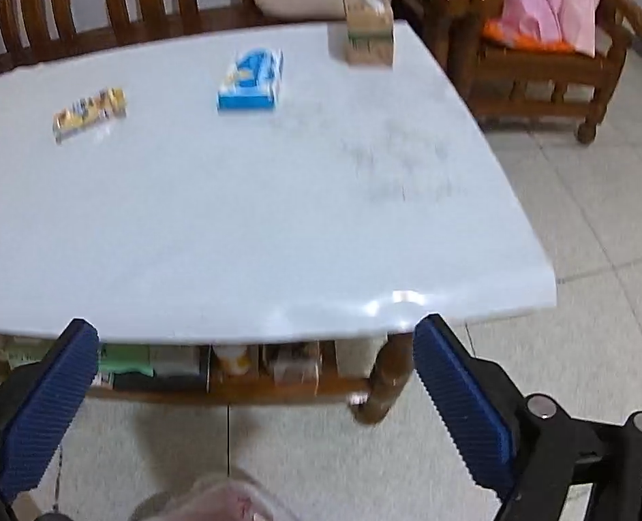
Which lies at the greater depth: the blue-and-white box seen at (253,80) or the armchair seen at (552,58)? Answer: The armchair is further away.
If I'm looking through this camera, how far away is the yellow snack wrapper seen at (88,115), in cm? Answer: Somewhere near 40.1 cm.
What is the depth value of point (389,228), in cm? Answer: Close to 32.4 cm.
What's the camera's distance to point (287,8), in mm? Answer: Somewhere near 1054 mm.
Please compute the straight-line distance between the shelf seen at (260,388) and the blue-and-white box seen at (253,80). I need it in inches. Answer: Somewhere around 16.6 in.
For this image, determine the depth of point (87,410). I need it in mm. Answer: Close to 711 mm.
